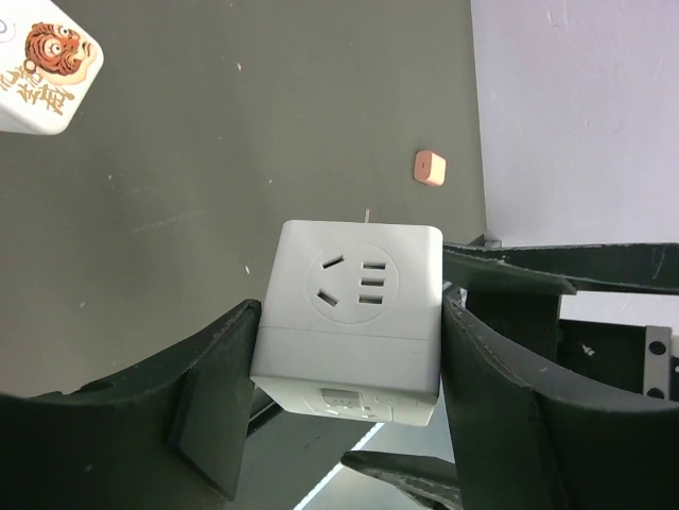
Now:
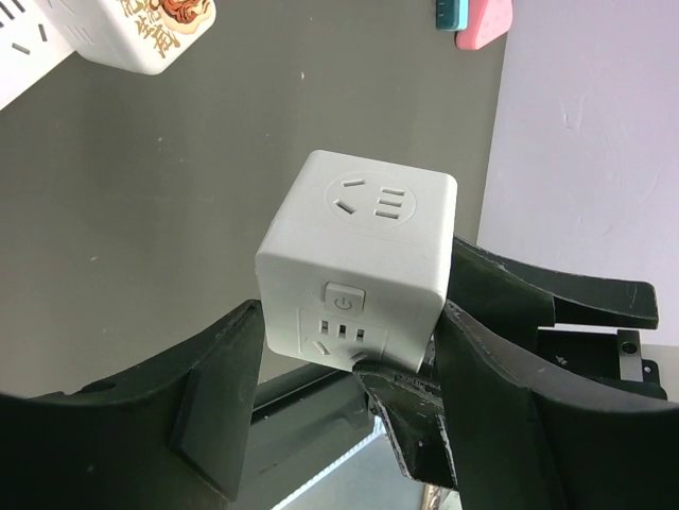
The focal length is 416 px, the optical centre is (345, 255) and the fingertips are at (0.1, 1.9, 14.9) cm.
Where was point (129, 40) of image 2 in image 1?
[18, 111]
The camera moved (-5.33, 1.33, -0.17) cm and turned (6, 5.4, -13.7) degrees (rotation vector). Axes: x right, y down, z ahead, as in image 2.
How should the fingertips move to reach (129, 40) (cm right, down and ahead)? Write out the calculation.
In image 1: (18, 111)
Lens distortion: small
Corrected for the turn = (18, 111) rotated by (-6, -5.4, 13.7) degrees = (7, 69)
Disparity in x = 7 - 129 = -122 px
Pixels from centre = 7 - 345 = -338 px
Depth = (focal length * move right - pixels from centre * move ahead) / disparity = (416 * (-5.33) - (-338) * (-0.17)) / (-122) = (-2217.28 - 57.46) / (-122) = -2274.74 / (-122) = 18.6 cm
Right of the camera ≈ -9.7 cm
Down from the camera ≈ -9.7 cm
Offset = (right, down, depth) - fingertips = (-9.7, -9.7, 18.6) - (0.1, 1.9, 14.9) = (-9.8, -11.6, 3.7) cm
Between the fingers? no
